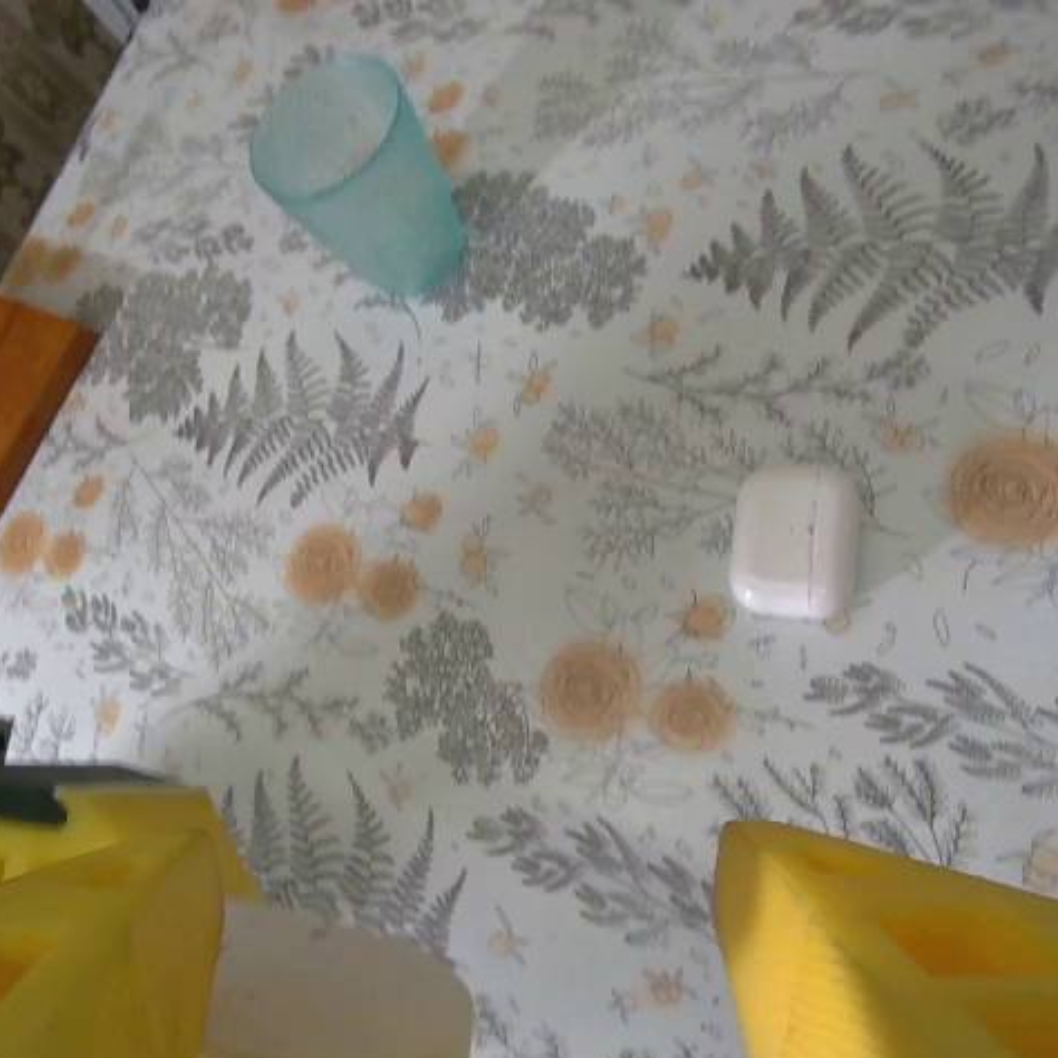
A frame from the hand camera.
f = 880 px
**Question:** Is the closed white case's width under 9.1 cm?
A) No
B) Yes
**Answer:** B

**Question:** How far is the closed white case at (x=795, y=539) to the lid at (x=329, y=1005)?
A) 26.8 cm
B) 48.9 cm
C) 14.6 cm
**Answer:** A

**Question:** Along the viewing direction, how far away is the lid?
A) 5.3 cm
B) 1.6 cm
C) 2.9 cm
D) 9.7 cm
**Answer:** D

